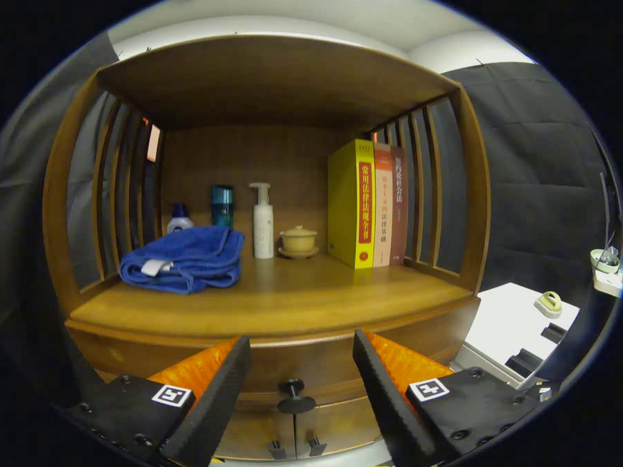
Camera distance of the teal cup near x=222, y=204? No need to be exact. Answer: 50 centimeters
Tell me whether the white pump bottle near x=262, y=222 is closer to the camera than the counter near x=265, y=301. Answer: no
The folded blue towel near x=182, y=258 vs the lidded bowl near x=299, y=240: is the first one nearer the camera? Answer: yes
